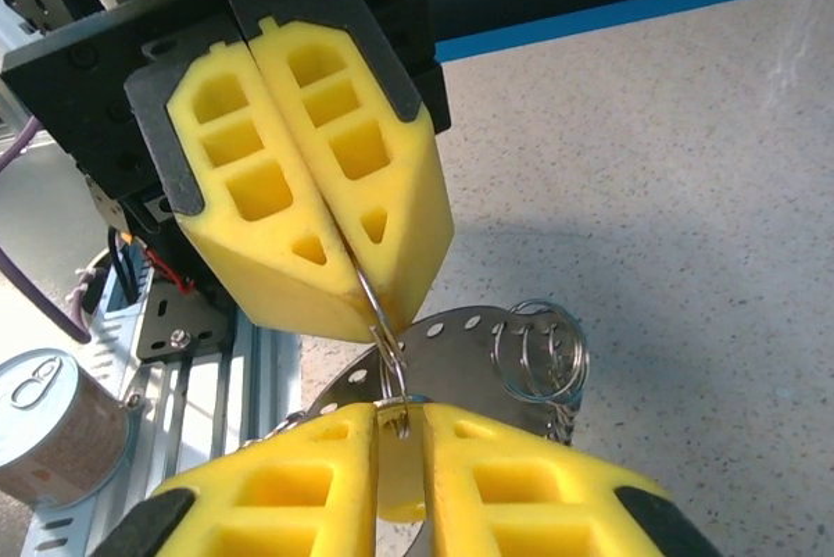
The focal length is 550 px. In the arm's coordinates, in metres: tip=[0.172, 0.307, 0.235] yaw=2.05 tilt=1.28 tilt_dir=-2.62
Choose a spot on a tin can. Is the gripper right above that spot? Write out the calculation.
Tin can: pixel (36, 431)
Going straight down, the gripper lands: below the image
Gap right in the image: about -0.219 m
Gap up in the image: about 0.092 m
Image right, in the arm's axes = (cos(yaw), sin(yaw)) = (cos(2.05), sin(2.05)) = (-0.461, 0.887)
Image up, in the arm's axes = (-sin(yaw), cos(yaw)) = (-0.887, -0.461)
Move = gap right * image right + gap up * image up = -0.219 * (-0.461, 0.887) + 0.092 * (-0.887, -0.461) = (0.019, -0.237) m
New position = tip + move = (0.172, 0.307) + (0.019, -0.237) = (0.191, 0.070) m
Distance to move = sqrt(0.019^2 + (-0.237)^2) = 0.238 m
Lined up (within 0.02 m)? 0.238 >= 0.02, so no
